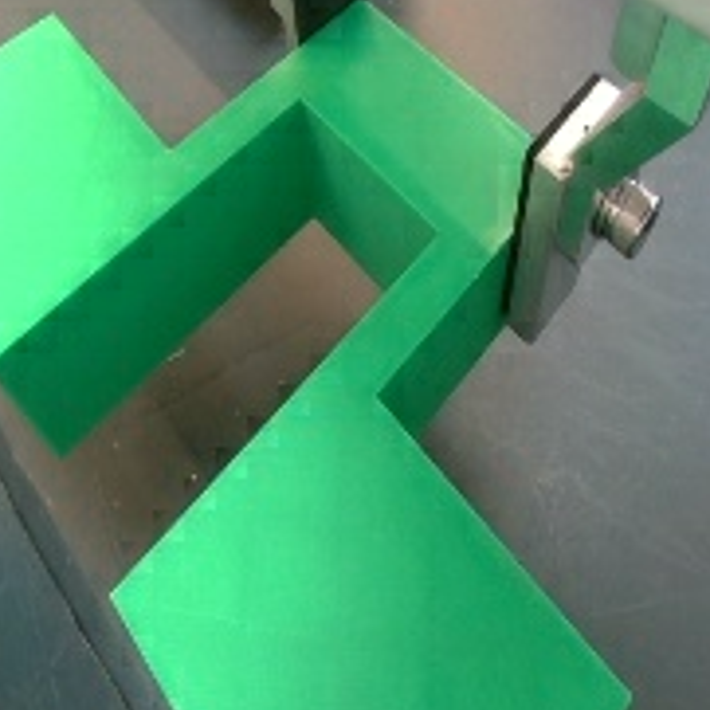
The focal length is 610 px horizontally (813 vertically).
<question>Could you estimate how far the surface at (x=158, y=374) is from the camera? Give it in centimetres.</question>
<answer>Approximately 20.0 cm.</answer>
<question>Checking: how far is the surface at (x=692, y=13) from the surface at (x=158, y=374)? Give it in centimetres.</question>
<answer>Approximately 17.3 cm.</answer>
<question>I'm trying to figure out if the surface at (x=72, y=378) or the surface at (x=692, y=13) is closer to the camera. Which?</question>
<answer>The surface at (x=692, y=13).</answer>
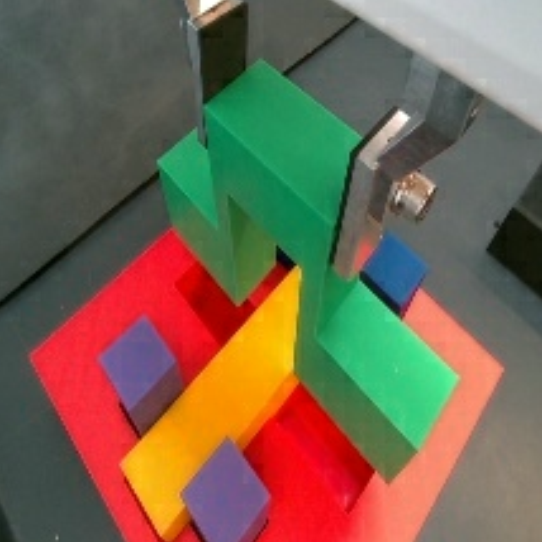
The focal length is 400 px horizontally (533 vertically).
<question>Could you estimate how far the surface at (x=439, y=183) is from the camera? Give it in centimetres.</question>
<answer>Approximately 42.2 cm.</answer>
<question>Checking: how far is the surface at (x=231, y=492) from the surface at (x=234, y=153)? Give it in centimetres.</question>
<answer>Approximately 11.3 cm.</answer>
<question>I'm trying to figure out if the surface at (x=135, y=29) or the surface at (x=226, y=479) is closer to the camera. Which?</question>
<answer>The surface at (x=226, y=479).</answer>
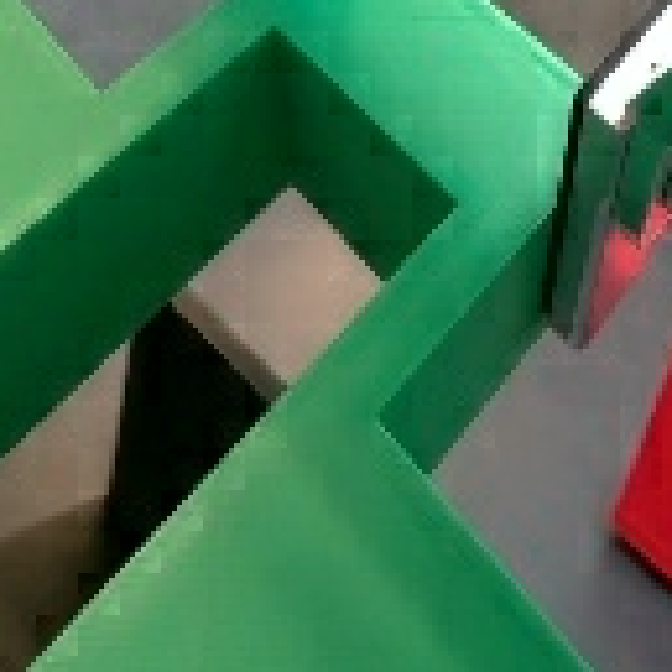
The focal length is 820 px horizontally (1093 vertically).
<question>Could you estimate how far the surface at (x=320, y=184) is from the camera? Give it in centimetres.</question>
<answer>Approximately 15.1 cm.</answer>
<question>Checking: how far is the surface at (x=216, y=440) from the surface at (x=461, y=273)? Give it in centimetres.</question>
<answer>Approximately 6.2 cm.</answer>
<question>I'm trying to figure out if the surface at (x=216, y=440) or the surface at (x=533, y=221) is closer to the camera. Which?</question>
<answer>The surface at (x=533, y=221).</answer>
